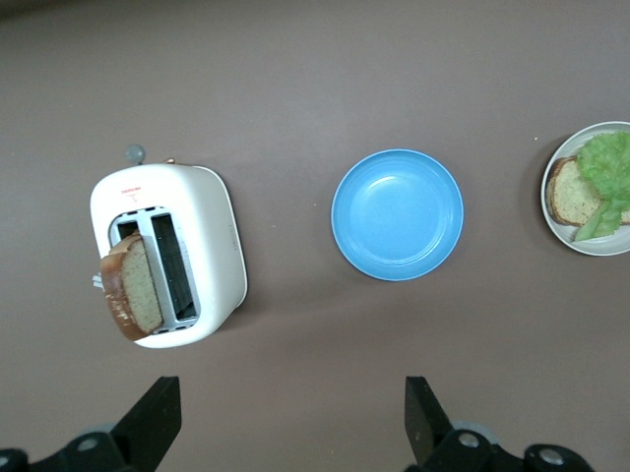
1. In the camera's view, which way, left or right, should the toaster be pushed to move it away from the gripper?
left
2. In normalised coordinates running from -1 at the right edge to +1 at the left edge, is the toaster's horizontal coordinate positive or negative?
positive
